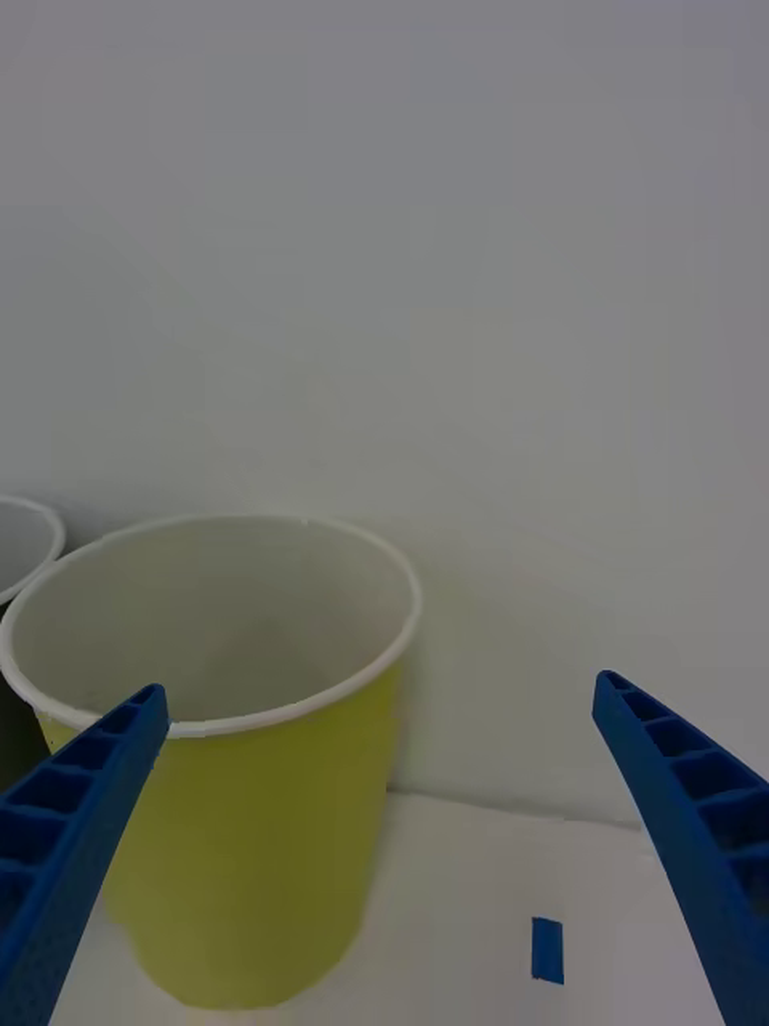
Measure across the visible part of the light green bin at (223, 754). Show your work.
True size ≈ 26.5 cm
Edges: (145, 970), (230, 517)
Apparent size = sqrt((230 - 145)^2 + (970 - 517)^2) = 461 px
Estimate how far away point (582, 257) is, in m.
0.325
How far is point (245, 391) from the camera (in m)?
0.381
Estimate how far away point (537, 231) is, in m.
0.324
